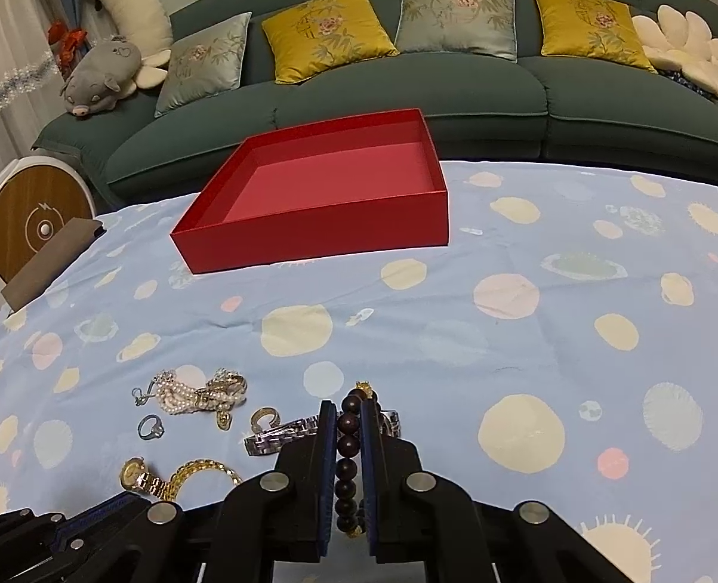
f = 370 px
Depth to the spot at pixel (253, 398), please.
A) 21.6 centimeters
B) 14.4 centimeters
A

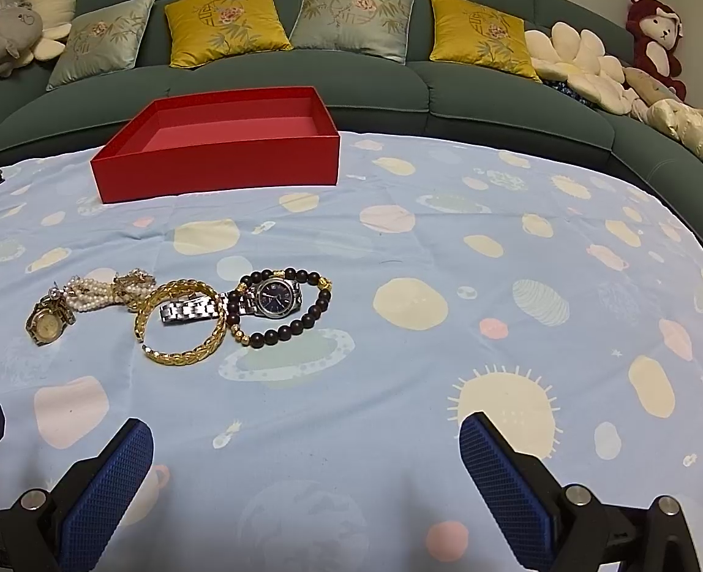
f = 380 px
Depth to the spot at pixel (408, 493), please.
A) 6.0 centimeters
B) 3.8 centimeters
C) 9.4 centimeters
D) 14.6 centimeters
D

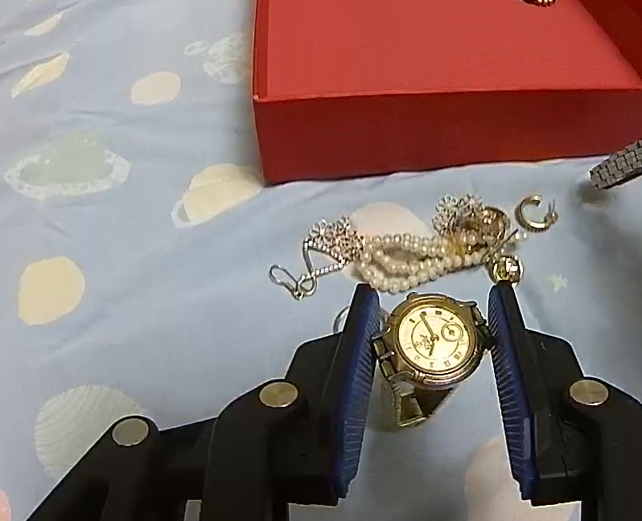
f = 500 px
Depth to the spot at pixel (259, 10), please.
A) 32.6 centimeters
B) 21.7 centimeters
B

